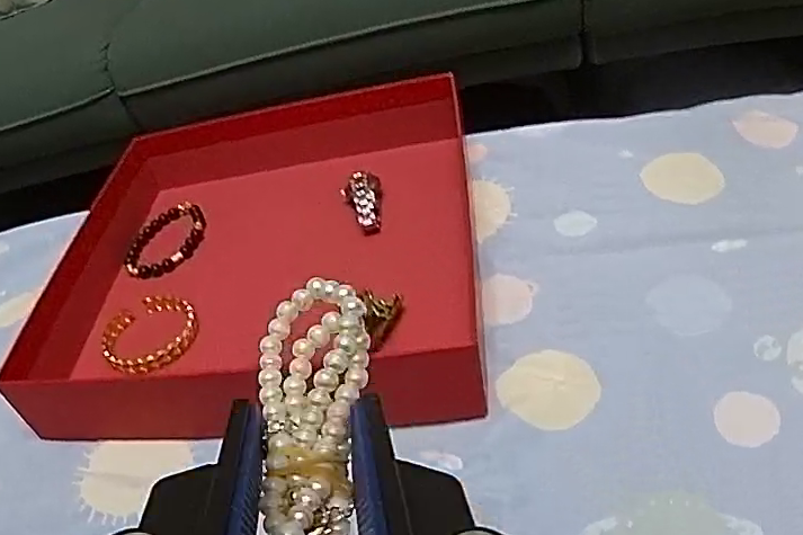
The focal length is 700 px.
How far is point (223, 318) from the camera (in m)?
0.393
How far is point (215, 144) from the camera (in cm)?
49.7
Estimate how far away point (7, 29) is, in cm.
121.6
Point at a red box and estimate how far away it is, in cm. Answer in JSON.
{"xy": [268, 174], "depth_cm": 49.9}
